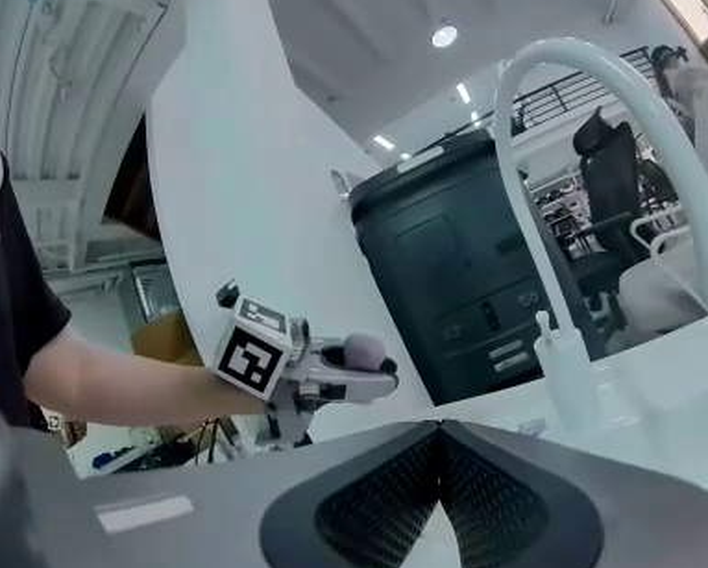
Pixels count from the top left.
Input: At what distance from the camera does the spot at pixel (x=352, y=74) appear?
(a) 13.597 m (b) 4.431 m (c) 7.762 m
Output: b
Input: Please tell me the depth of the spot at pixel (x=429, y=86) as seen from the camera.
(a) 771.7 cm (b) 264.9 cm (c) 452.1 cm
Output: c
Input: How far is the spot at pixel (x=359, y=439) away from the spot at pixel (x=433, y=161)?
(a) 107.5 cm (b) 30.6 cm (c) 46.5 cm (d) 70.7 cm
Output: d
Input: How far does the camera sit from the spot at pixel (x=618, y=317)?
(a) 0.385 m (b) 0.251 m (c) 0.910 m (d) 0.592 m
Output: c
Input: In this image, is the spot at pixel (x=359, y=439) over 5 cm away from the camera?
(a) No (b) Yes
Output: b
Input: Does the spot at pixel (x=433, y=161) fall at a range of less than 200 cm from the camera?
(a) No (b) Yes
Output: b
